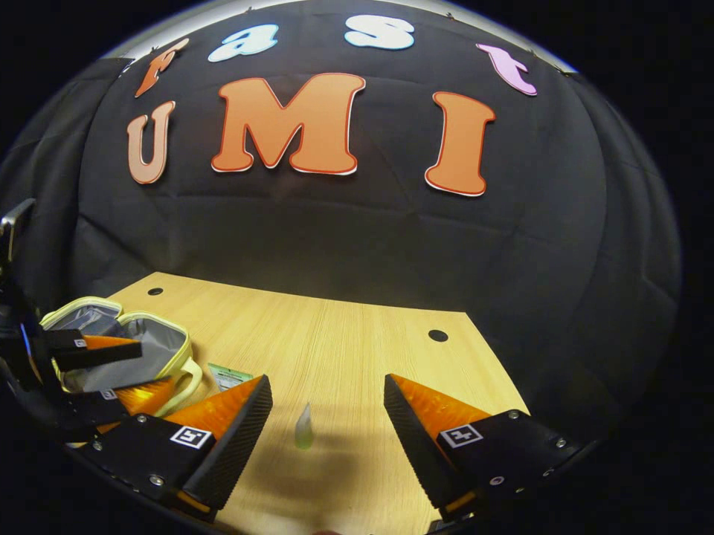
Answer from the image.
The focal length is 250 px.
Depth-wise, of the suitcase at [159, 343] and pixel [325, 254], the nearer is the suitcase at [159, 343].
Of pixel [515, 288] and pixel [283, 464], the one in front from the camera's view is pixel [283, 464].
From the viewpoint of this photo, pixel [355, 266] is 620mm away.
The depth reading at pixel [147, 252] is 619mm.
